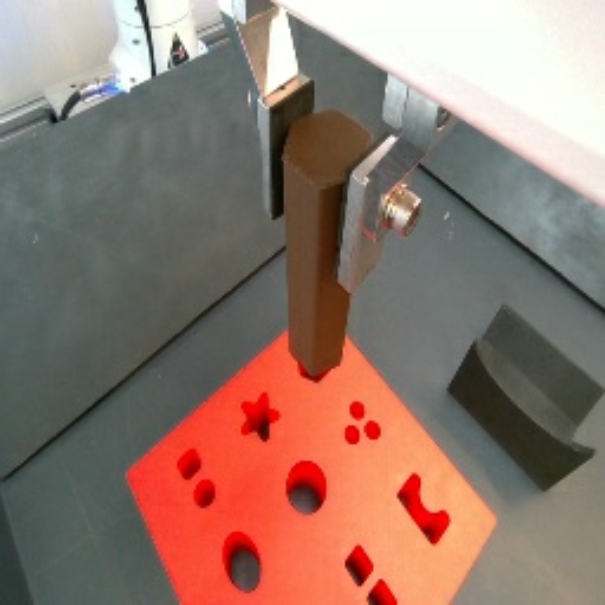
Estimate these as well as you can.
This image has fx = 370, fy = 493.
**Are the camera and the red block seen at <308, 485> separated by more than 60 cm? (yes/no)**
no

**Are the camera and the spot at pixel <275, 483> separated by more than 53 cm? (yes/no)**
no

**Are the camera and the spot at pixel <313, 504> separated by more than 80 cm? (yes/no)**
no

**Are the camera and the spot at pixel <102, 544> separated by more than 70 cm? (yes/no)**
no

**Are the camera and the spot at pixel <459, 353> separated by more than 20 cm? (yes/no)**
yes

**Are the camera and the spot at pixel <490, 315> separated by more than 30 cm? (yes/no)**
yes

